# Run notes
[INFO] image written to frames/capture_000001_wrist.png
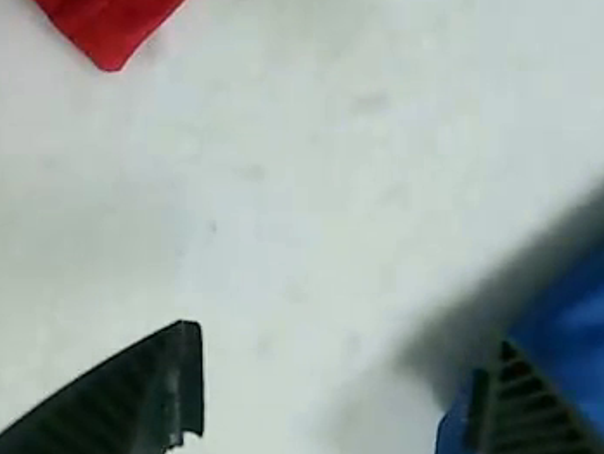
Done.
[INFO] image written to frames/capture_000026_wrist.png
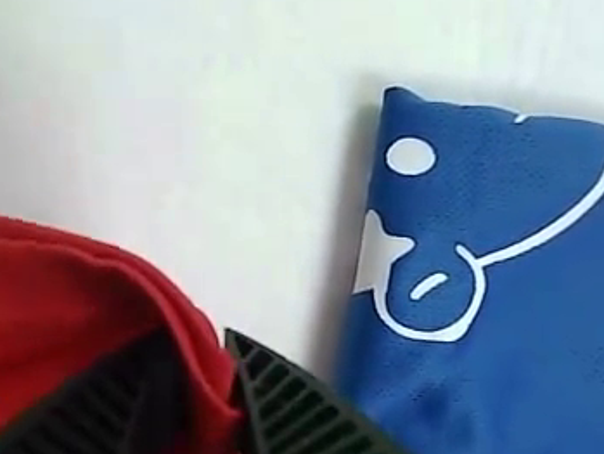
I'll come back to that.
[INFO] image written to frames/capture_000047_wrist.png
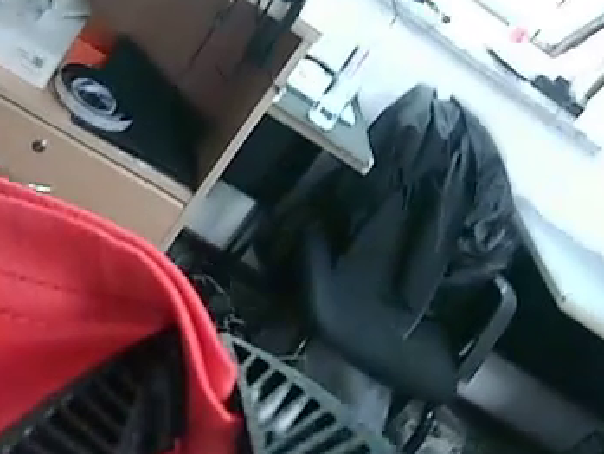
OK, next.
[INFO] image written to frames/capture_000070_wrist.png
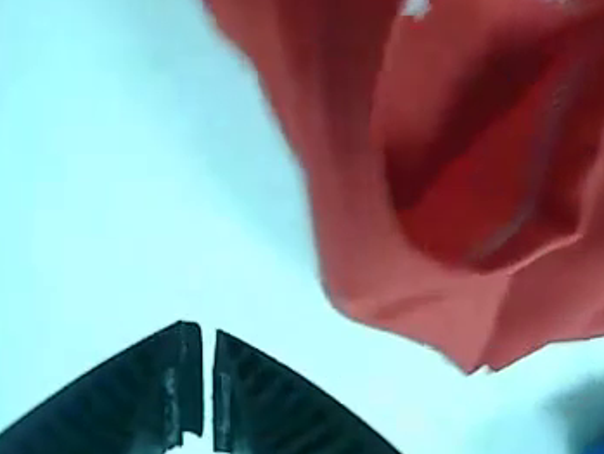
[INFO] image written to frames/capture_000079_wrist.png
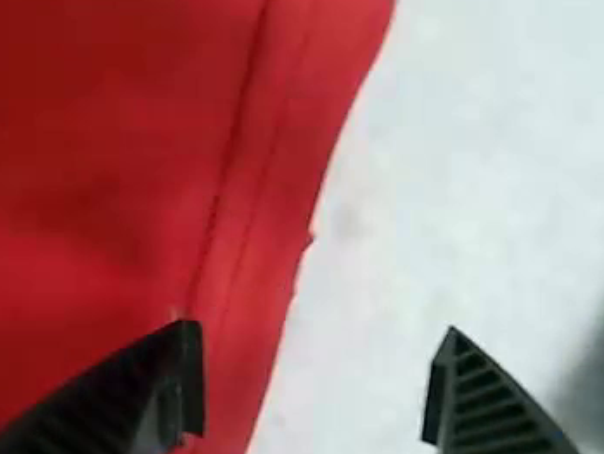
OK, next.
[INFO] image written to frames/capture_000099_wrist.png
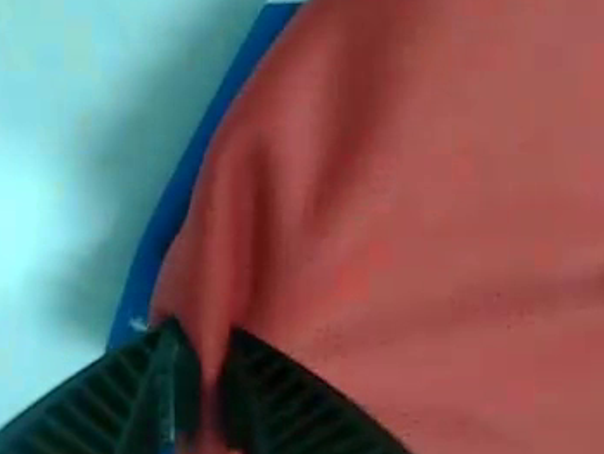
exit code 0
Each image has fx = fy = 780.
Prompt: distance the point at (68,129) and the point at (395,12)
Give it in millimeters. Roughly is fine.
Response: 62mm.

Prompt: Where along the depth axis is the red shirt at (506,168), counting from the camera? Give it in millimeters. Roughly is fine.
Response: 147mm.

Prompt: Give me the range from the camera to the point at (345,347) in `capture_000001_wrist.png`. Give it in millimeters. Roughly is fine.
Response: 198mm.

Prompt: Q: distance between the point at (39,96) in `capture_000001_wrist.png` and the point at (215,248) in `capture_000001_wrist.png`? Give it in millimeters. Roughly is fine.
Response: 53mm.

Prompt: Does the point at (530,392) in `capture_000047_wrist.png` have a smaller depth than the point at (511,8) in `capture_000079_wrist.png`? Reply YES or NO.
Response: NO.

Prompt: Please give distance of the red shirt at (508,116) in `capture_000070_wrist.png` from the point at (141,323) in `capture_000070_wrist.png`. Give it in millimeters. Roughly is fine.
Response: 112mm.

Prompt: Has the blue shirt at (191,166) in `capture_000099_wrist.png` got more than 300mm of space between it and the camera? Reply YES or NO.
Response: NO.

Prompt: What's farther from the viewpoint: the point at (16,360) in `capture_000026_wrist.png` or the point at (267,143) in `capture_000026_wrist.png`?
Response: The point at (267,143) in `capture_000026_wrist.png`.

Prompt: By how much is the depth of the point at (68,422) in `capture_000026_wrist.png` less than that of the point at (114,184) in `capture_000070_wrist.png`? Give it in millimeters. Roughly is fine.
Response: 96mm.

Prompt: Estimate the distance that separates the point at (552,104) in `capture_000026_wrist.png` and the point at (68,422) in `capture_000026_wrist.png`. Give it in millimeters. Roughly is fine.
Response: 162mm.

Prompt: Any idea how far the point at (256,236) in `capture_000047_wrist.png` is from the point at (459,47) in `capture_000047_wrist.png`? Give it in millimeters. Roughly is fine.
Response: 800mm.

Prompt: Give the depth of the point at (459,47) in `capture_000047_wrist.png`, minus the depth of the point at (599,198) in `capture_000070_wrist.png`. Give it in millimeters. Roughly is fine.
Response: 2026mm.

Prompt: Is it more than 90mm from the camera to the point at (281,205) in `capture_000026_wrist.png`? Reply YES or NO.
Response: YES.

